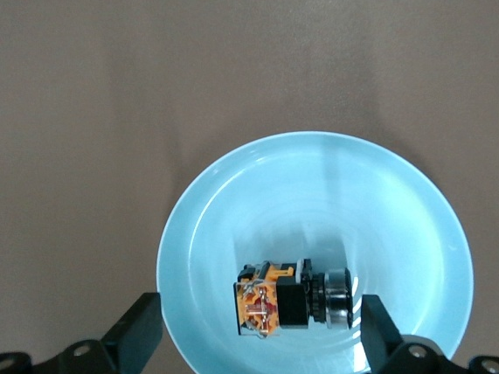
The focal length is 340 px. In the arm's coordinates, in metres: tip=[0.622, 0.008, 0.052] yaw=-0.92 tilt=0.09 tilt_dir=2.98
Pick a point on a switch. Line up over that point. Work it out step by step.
Switch: pixel (293, 296)
Where the gripper would land: (267, 286)
Gap right in the picture ~ 0.014 m
Gap up in the picture ~ -0.005 m
Picture right, in the arm's axes = (cos(yaw), sin(yaw)) = (cos(-0.92), sin(-0.92)) = (0.606, -0.796)
Picture up, in the arm's axes = (-sin(yaw), cos(yaw)) = (0.796, 0.606)
Move = gap right * picture right + gap up * picture up = 0.014 * (0.606, -0.796) + (-0.005) * (0.796, 0.606) = (0.005, -0.014) m
Target = tip + move = (0.622, 0.008) + (0.005, -0.014) = (0.627, -0.006) m
Length of the move = sqrt(0.005**2 + (-0.014)**2) = 0.015 m
Already lined up (within 0.02 m)? 0.015 < 0.02, so yes
